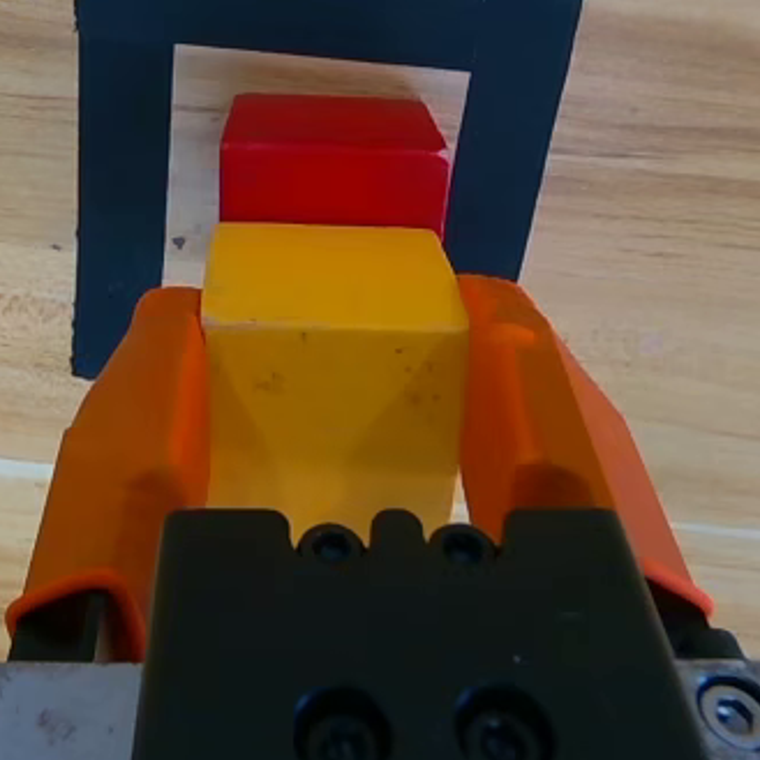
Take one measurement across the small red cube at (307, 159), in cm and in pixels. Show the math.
Actual size ≈ 3.9 cm
Edge pixels: (220, 153), (448, 170)
Size in pixels = √((448 − 220)² + (170 − 153)²) = 229 px
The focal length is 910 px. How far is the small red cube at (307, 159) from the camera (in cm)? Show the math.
Distance from the camera = focal length × actual size ÷ size in pixels = 910 × 3.9 ÷ 229 = 15.5 cm
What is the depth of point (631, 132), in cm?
19.5
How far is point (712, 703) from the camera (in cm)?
7.7
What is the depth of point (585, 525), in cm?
8.2
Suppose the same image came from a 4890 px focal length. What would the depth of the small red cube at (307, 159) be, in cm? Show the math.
Distance from the camera = focal length × actual size ÷ size in pixels = 4890 × 3.9 ÷ 229 = 83.3 cm
